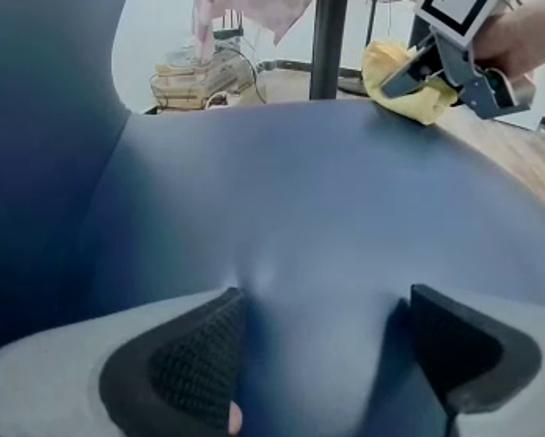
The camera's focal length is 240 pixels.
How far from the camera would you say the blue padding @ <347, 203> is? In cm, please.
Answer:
Around 16.0 cm.
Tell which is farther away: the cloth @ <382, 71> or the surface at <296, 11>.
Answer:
It would be the surface at <296, 11>.
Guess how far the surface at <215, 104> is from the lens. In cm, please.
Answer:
Its depth is about 100.4 cm.
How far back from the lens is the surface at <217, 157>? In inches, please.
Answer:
8.0 in, roughly.
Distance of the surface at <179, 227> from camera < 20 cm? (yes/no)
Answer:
Yes
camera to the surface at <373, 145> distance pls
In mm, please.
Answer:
About 207 mm from the camera.
